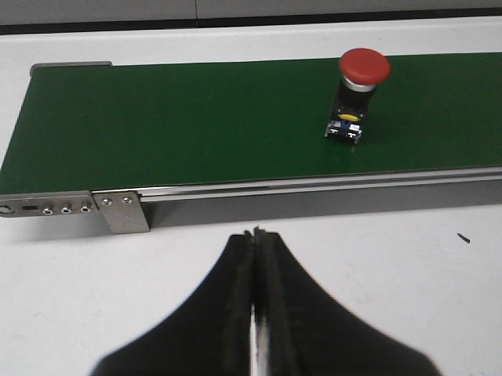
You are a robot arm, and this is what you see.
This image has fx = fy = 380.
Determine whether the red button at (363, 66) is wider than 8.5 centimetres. nope
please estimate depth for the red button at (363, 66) 29 centimetres
